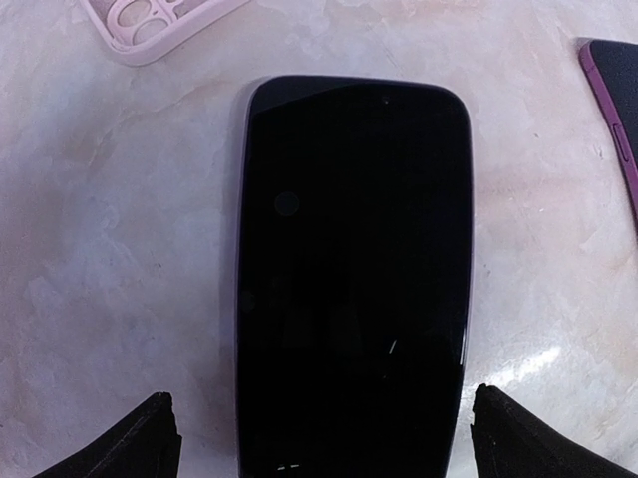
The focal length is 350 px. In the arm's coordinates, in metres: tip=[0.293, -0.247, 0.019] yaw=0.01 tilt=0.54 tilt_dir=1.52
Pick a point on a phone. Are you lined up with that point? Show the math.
Phone: pixel (353, 293)
Going straight down, the gripper lands at: (323, 407)
Gap right in the picture ≈ 0.009 m
Gap up in the picture ≈ 0.035 m
Picture right, in the arm's axes = (cos(yaw), sin(yaw)) = (cos(0.01), sin(0.01)) = (1.000, 0.010)
Picture up, in the arm's axes = (-sin(yaw), cos(yaw)) = (-0.010, 1.000)
Move = gap right · picture right + gap up · picture up = 0.009 · (1.000, 0.010) + 0.035 · (-0.010, 1.000) = (0.009, 0.035) m
Goal = tip + move = (0.293, -0.247) + (0.009, 0.035) = (0.302, -0.212) m
Length of the move = √(0.009² + 0.035²) = 0.036 m
Lined up (within 0.02 m)? 0.036 ≥ 0.02, so no
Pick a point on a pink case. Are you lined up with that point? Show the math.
Pink case: pixel (141, 30)
Going straight down, the gripper lands at: (323, 407)
Gap right in the picture ≈ -0.072 m
Gap up in the picture ≈ 0.138 m
Picture right, in the arm's axes = (cos(yaw), sin(yaw)) = (cos(0.01), sin(0.01)) = (1.000, 0.010)
Picture up, in the arm's axes = (-sin(yaw), cos(yaw)) = (-0.010, 1.000)
Move = gap right · picture right + gap up · picture up = -0.072 · (1.000, 0.010) + 0.138 · (-0.010, 1.000) = (-0.073, 0.137) m
Goal = tip + move = (0.293, -0.247) + (-0.073, 0.137) = (0.220, -0.110) m
Length of the move = √((-0.073)² + 0.137²) = 0.155 m
Lined up (within 0.02 m)? 0.155 ≥ 0.02, so no
